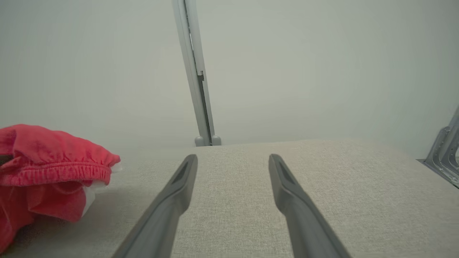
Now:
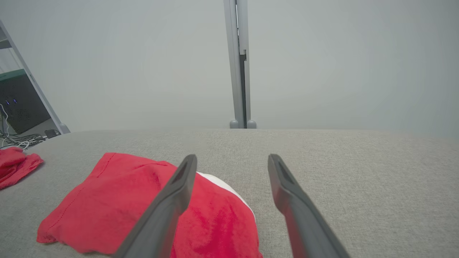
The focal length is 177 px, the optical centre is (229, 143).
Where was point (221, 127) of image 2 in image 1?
[187, 145]
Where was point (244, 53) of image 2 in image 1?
[201, 74]
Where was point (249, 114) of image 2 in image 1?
[212, 129]
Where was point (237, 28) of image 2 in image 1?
[192, 51]
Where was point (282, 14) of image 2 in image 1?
[231, 38]
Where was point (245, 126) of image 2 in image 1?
[210, 142]
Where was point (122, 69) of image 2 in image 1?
[78, 92]
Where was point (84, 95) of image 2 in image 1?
[37, 120]
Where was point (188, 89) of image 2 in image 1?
[150, 108]
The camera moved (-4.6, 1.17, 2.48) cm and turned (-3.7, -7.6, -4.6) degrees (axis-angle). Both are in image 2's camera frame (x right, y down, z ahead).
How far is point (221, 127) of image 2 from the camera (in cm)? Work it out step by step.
Match in image 1: (187, 145)
Lens distortion: small
Corrected for the turn = (187, 145) rotated by (3.7, 7.6, 4.6) degrees = (212, 131)
Disparity in x = 212 − 221 = -9 px, too small to triangulate
Depth ≈ 78.2 cm
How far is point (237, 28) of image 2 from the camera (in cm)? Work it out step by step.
Match in image 1: (192, 51)
Lens distortion: small
Corrected for the turn = (192, 51) rotated by (3.7, 7.6, 4.6) degrees = (223, 36)
Disparity in x = 223 − 237 = -14 px
Pixels from centre = 223 − 229 = -6 px
Depth = (focal length × move right − pixels from centre × move ahead) / disparity = (177 × (-4.6) − (-6) × 2.48) / (-14) = (-814.2 − (-14.88)) / (-14) = -799.32 / (-14) = 57.1 cm
